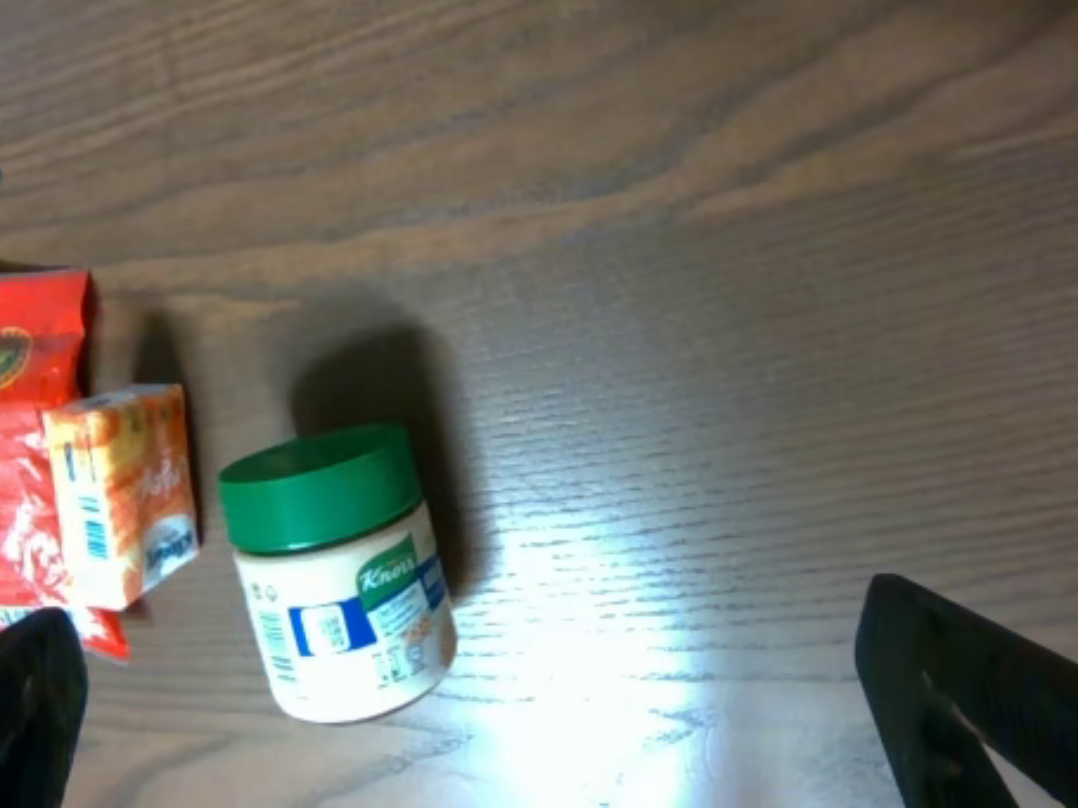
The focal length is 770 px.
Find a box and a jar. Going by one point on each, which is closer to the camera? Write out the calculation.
Box: pixel (117, 432), depth ~ 27.5 cm
Jar: pixel (323, 501), depth ~ 23.1 cm
Comparison: 23.1 < 27.5
Closer to the camera: jar
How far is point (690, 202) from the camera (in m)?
0.24
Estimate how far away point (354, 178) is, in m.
0.27
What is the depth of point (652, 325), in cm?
25.3
